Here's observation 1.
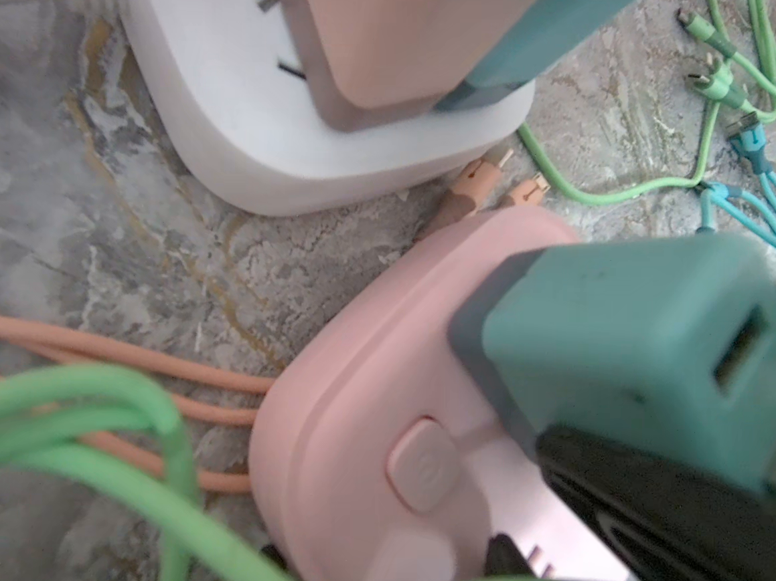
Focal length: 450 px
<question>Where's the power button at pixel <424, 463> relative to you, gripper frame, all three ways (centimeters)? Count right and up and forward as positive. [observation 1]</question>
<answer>[0.9, 2.2, 0.4]</answer>
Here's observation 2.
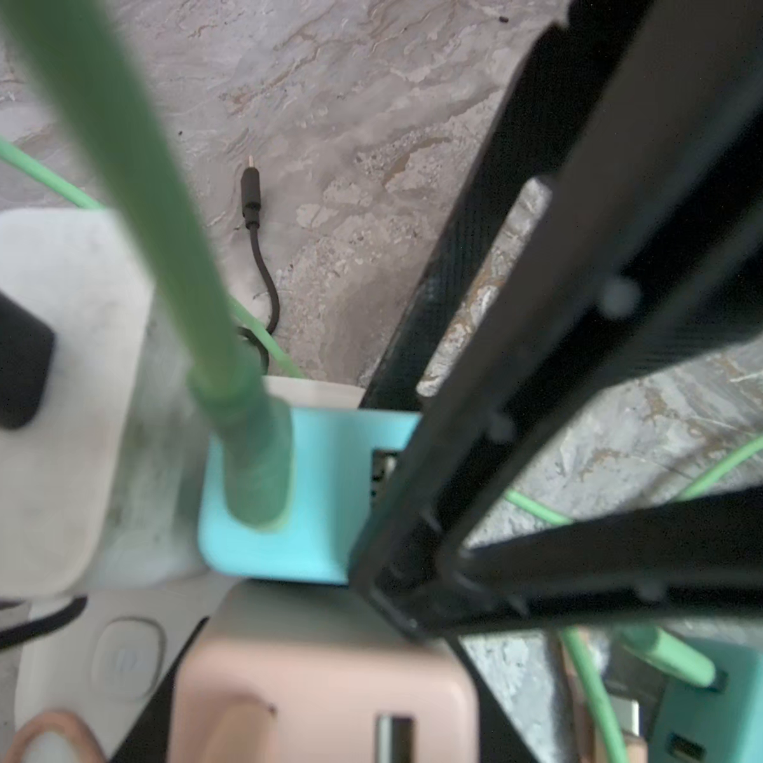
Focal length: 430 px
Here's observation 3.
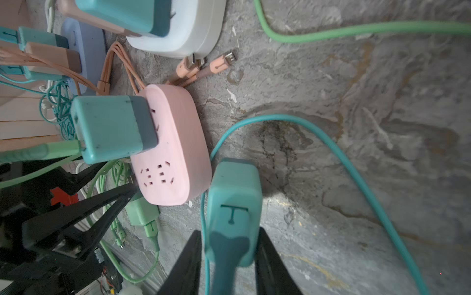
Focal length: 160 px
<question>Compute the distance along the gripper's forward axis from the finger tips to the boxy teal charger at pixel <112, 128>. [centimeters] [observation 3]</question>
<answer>4.4</answer>
